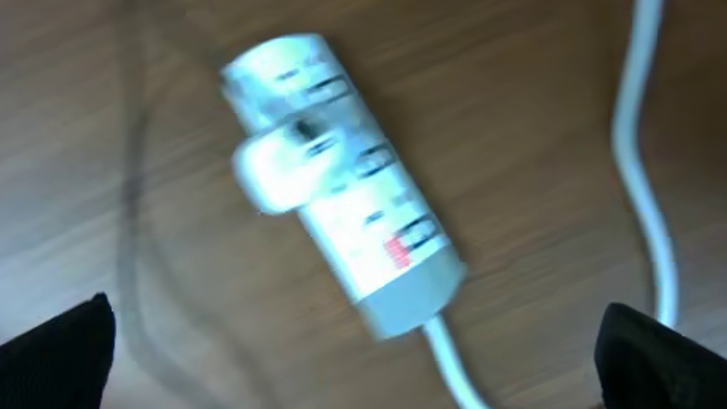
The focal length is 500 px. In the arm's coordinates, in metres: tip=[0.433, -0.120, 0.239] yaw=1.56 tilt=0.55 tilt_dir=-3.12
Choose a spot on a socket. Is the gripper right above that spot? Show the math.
Socket: pixel (346, 216)
Where the gripper would land: (363, 240)
Offset right in the image ≈ -0.011 m
Offset up in the image ≈ 0.015 m
Image right, in the arm's axes = (cos(yaw), sin(yaw)) = (cos(1.56), sin(1.56)) = (0.011, 1.000)
Image up, in the arm's axes = (-sin(yaw), cos(yaw)) = (-1.000, 0.011)
Move = offset right × image right + offset up × image up = -0.011 × (0.011, 1.000) + 0.015 × (-1.000, 0.011) = (-0.015, -0.011) m
New position = tip + move = (0.433, -0.120) + (-0.015, -0.011) = (0.418, -0.131) m
Distance to move = √((-0.015)² + (-0.011)²) = 0.019 m
Lined up (within 0.02 m)? 0.019 < 0.02, so yes
